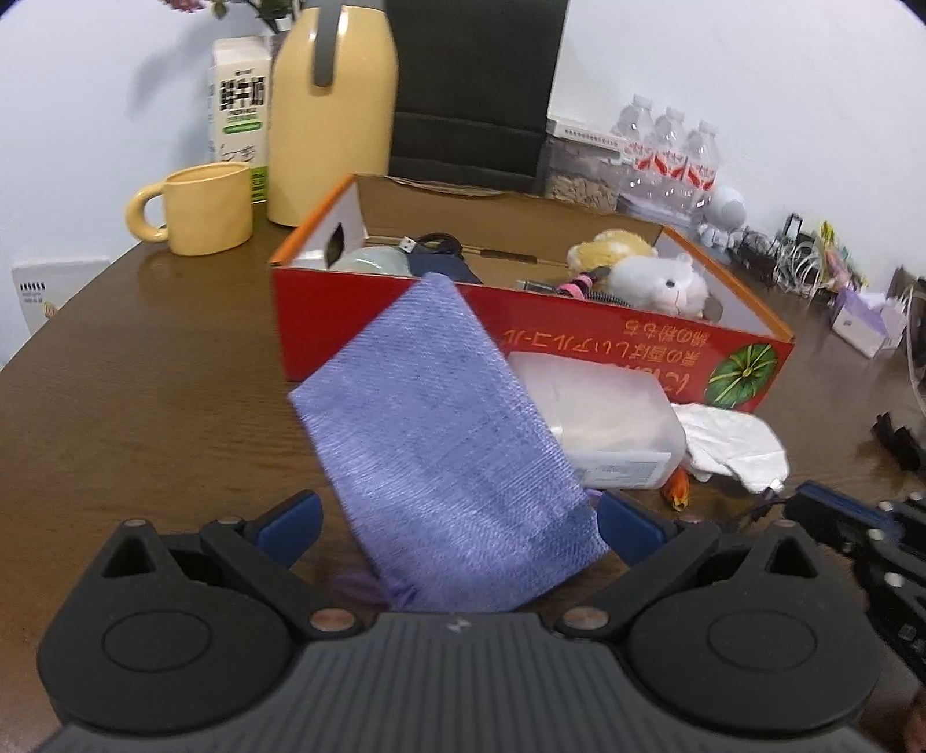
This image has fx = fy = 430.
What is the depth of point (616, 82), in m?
0.521
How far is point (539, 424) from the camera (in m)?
0.168
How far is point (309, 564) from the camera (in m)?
0.153
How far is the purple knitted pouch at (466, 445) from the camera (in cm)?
17.7
